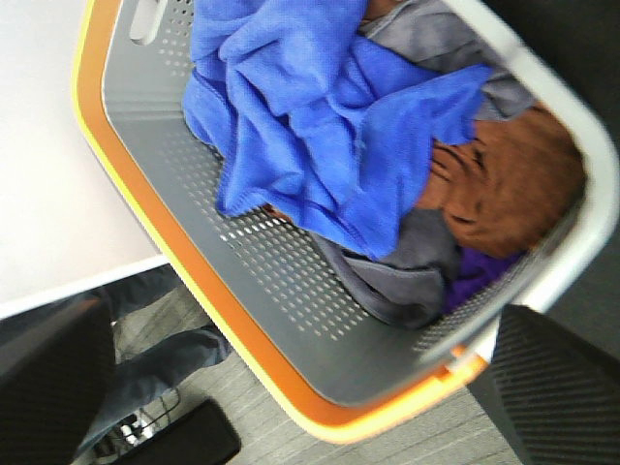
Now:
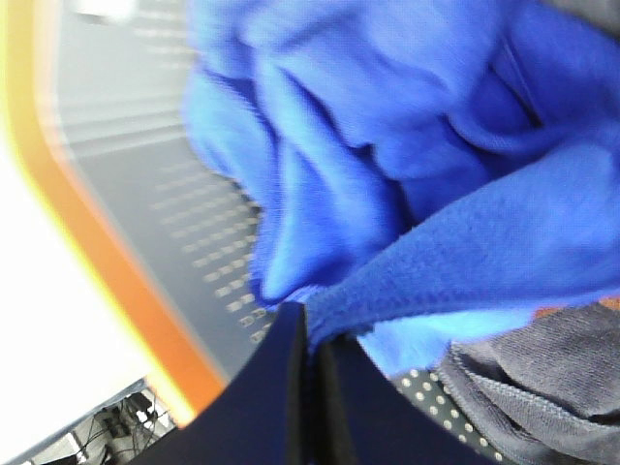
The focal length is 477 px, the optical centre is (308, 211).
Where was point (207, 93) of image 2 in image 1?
[196, 88]
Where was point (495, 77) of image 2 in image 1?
[351, 79]
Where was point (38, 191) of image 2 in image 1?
[95, 134]
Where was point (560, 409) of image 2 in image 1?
[389, 267]
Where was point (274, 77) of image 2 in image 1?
[233, 75]
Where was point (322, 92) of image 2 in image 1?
[258, 84]
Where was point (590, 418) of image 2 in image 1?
[404, 271]
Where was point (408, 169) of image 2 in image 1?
[306, 128]
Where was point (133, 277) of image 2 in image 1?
[146, 183]
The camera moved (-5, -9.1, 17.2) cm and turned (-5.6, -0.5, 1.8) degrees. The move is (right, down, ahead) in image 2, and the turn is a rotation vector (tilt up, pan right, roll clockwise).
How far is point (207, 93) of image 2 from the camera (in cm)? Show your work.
Same point in image 1: (196, 88)
Lens distortion: small
Without the rotation = (196, 88) rotated by (5.6, 0.5, -1.8) degrees = (192, 41)
Disparity in y = 41 - 93 = -52 px
Pixels from centre = 41 - 211 = -170 px
Depth = (focal length × move down - pixels from centre × move ahead) / disparity = (477 × (-9.1) - (-170) × 17.2) / (-52) = (-4340.7 - (-2924)) / (-52) = -1416.7 / (-52) = 27.2 cm
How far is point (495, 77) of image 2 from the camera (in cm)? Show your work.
Same point in image 1: (351, 79)
Lens distortion: small
Without the rotation = (351, 79) rotated by (5.6, 0.5, -1.8) degrees = (352, 26)
Disparity in x = 352 - 495 = -143 px
Pixels from centre = 352 - 308 = 44 px
Depth = (focal length × move right - pixels from centre × move ahead) / disparity = (477 × (-5) - 44 × 17.2) / (-143) = (-2385 - 756.8) / (-143) = -3141.8 / (-143) = 22.0 cm
